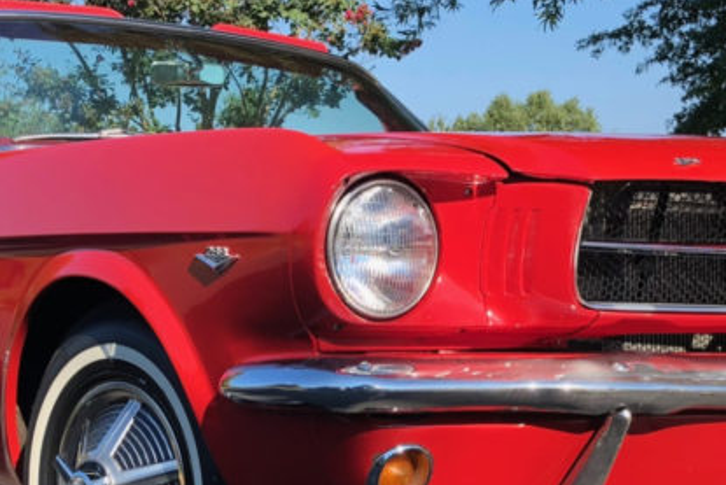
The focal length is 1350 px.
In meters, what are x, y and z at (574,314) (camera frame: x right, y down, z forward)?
(0.42, 0.14, 2.68)

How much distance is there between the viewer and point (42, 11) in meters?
4.23

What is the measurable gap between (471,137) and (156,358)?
0.84 m

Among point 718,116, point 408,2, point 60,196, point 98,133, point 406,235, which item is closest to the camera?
point 406,235

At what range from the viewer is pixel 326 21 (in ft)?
31.0

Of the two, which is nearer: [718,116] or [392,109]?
[392,109]

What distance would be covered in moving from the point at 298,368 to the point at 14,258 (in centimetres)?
111

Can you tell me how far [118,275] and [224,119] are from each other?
1.36m

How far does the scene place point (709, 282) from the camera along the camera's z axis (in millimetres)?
2905

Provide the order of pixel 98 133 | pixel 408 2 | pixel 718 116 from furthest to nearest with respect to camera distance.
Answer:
pixel 718 116 > pixel 408 2 > pixel 98 133

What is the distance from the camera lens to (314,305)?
2552mm

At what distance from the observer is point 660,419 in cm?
266

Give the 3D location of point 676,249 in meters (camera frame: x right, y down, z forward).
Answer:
(0.66, 0.02, 2.85)

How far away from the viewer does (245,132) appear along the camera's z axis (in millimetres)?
2859

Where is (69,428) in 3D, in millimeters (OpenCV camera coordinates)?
(-713, 450, 3251)

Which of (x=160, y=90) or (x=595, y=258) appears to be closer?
(x=595, y=258)

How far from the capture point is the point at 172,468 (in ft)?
9.79

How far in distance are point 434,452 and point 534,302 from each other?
371 millimetres

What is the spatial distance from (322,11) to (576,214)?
689 cm

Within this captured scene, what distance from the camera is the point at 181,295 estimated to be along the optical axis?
2.83m

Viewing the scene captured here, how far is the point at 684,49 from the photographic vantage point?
18.1 meters

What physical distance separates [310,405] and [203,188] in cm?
59

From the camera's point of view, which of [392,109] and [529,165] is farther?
[392,109]
